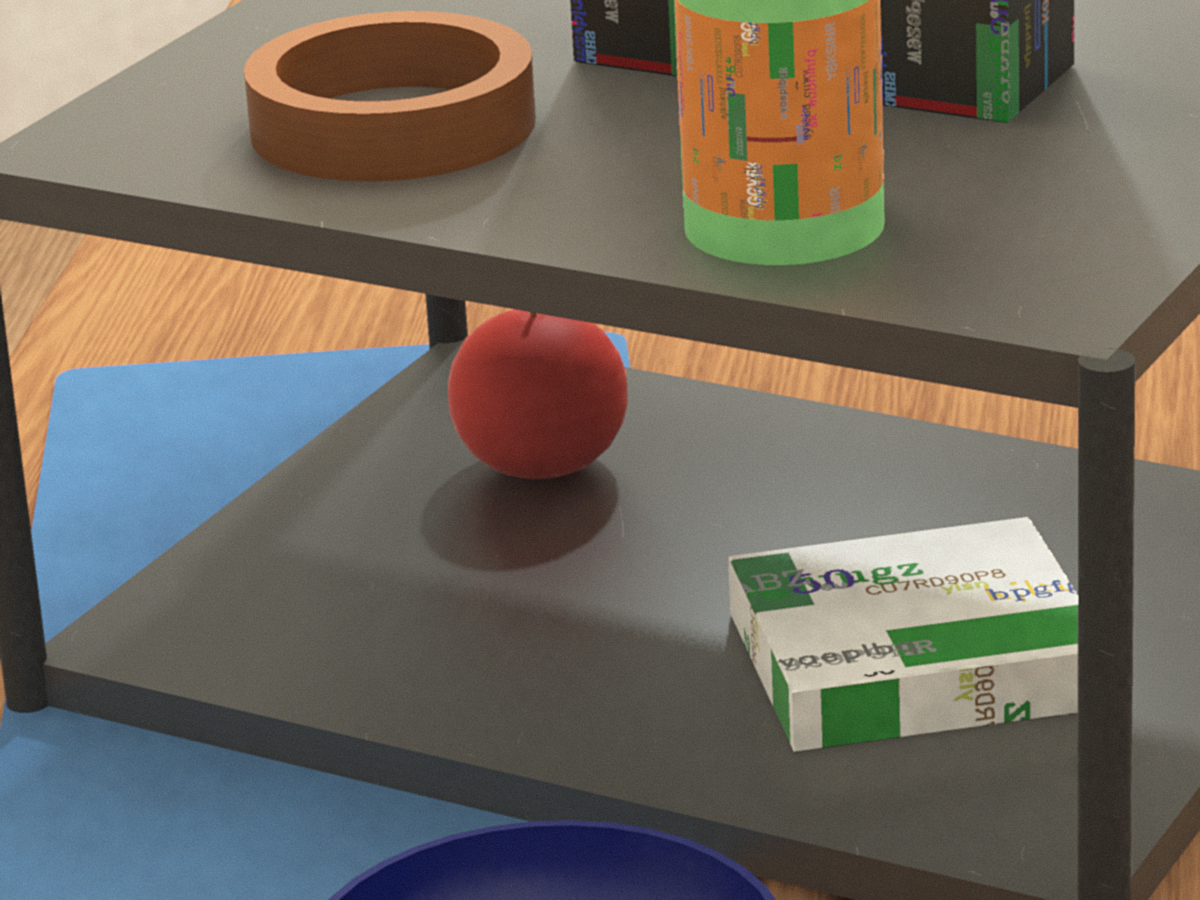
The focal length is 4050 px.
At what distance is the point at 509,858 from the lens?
1271 millimetres

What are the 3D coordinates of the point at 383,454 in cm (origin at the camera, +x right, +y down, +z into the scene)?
(-8.5, 0.2, 158.1)

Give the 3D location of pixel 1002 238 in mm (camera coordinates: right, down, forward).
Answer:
(126, -66, 1261)

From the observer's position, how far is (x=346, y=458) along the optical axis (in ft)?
5.180

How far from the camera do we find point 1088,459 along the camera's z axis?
118.5 cm

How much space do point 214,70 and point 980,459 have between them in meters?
0.336

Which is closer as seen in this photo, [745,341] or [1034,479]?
[745,341]

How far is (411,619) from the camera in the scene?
1.457 meters

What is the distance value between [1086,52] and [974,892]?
0.308 metres

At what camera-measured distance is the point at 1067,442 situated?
63.19 inches

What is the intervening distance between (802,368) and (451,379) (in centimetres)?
19.8

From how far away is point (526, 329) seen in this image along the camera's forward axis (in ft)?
5.012

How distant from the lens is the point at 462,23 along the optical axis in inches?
54.82

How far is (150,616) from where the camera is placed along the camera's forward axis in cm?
146.9

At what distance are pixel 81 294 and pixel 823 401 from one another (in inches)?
13.86

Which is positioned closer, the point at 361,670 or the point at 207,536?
the point at 361,670

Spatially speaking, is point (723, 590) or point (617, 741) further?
point (723, 590)
